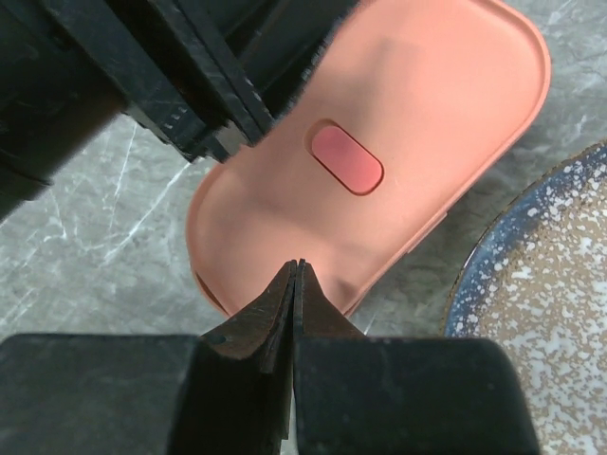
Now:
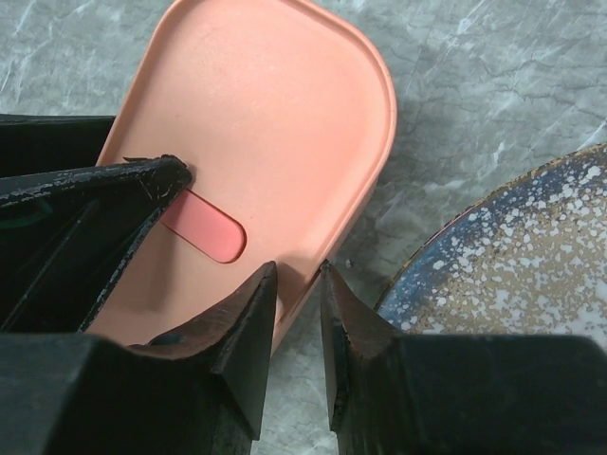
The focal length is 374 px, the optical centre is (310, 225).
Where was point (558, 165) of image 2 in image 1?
out of view
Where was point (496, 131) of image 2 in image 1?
[580, 105]
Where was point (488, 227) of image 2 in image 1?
[578, 181]
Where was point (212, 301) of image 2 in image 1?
[340, 227]
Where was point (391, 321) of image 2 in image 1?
[486, 261]
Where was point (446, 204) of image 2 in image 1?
[532, 166]
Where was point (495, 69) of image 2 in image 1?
[581, 54]
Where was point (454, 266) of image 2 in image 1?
[545, 215]
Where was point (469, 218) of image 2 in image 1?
[564, 170]
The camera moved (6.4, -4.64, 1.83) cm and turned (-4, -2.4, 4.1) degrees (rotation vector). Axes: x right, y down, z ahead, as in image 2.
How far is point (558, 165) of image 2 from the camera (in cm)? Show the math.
In image 1: out of view, so can't triangulate
Estimated depth ≈ 14.7 cm
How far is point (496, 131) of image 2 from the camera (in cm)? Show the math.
In image 1: (580, 105)
Lens distortion: small
With the camera's turn undone = (580, 105) rotated by (4, 2.4, -4.1) degrees = (602, 50)
Parallax in x = 602 − 496 = 106 px
Pixels from centre = 602 − 310 = 292 px
Depth = (focal length × move right − pixels from centre × move ahead) / parallax = (374 × 6.4 − 292 × 1.83) / 106 = (2393.6 − 534.36) / 106 = 1859.24 / 106 = 17.5 cm
